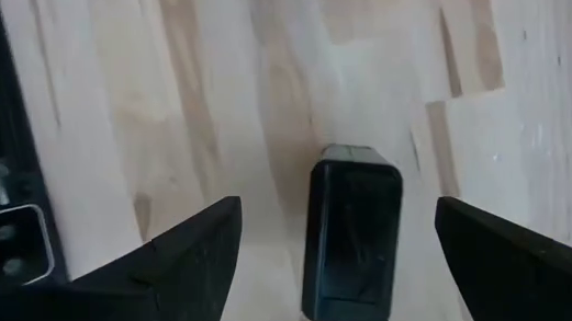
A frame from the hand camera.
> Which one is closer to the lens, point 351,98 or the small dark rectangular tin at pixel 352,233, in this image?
the small dark rectangular tin at pixel 352,233
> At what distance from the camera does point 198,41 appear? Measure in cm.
That's 20.4 cm.
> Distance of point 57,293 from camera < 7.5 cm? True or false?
True
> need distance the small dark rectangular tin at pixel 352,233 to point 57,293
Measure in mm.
92 mm or so.
